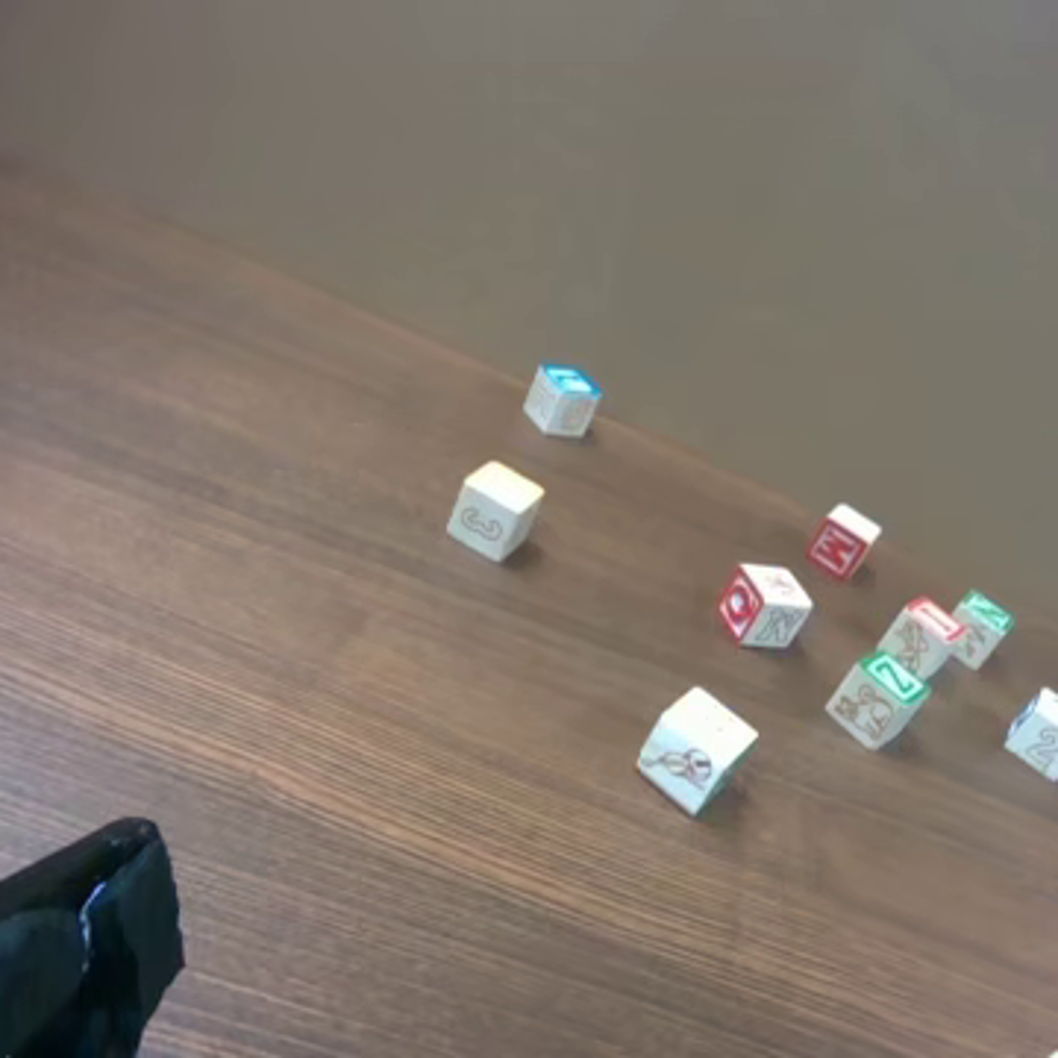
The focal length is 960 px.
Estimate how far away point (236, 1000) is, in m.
0.233
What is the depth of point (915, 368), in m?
0.588
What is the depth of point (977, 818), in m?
0.427
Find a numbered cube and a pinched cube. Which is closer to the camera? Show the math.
Numbered cube: pixel (703, 739), depth ≈ 34.7 cm
Pinched cube: pixel (880, 700), depth ≈ 43.2 cm
Comparison: 34.7 < 43.2
Answer: numbered cube
